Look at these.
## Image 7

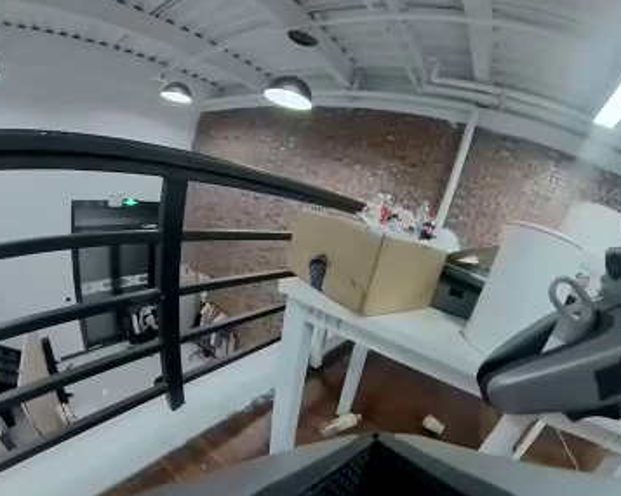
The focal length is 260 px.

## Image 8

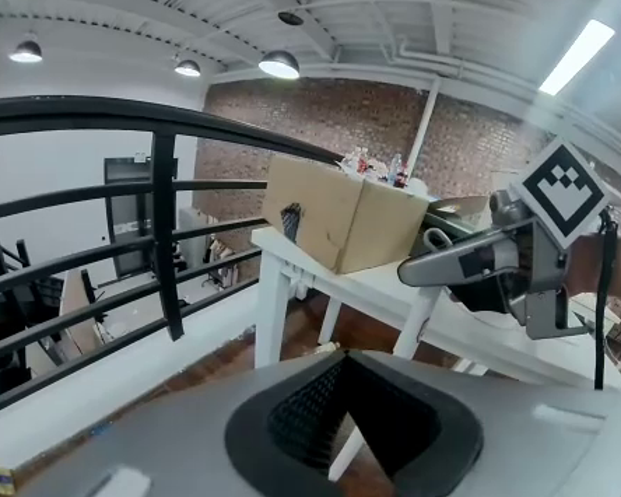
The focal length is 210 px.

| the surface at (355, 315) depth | 140.1 cm |
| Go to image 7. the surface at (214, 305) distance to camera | 555.7 cm |
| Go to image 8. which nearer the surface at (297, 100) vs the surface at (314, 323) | the surface at (314, 323) |
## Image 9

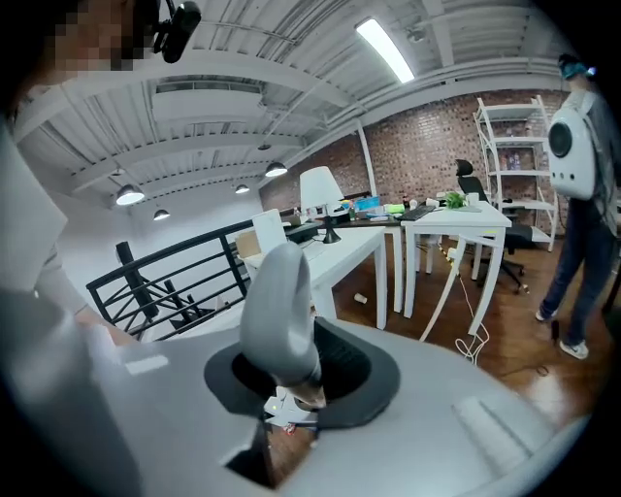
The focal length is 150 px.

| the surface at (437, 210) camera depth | 82.3 cm |
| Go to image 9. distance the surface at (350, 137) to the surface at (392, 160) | 111.3 cm |
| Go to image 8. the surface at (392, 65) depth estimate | 240.1 cm |
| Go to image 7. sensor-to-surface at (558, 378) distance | 8.0 cm |
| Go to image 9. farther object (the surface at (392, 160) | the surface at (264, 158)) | the surface at (264, 158) |
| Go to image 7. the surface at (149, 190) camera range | 551.1 cm |
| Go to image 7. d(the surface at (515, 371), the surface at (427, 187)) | 341.1 cm |
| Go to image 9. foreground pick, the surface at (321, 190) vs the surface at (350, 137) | the surface at (321, 190) |
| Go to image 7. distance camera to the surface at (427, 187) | 312.7 cm |
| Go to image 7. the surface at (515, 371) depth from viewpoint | 10.3 cm |
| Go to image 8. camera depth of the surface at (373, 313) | 33.1 cm |
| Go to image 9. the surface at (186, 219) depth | 476.1 cm |
